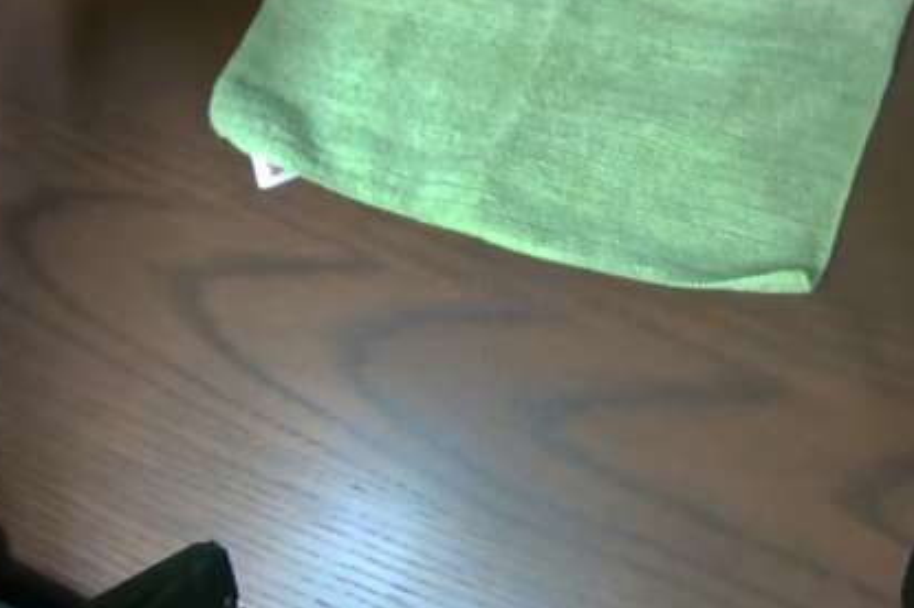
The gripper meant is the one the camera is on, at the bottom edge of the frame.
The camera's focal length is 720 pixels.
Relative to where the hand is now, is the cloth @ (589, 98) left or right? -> right
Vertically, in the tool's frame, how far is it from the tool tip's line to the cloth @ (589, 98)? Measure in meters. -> up: 0.034
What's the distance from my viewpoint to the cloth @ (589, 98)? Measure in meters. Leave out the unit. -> 0.328
